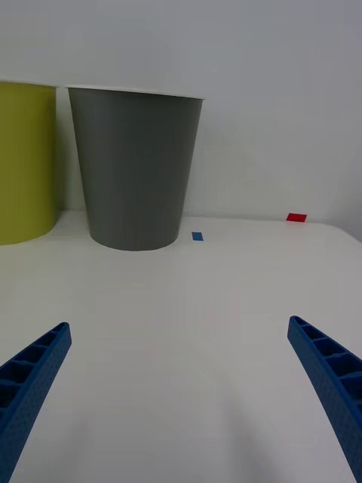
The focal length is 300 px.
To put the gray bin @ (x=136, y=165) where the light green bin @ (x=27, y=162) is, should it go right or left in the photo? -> left
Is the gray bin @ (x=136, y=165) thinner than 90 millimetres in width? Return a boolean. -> False
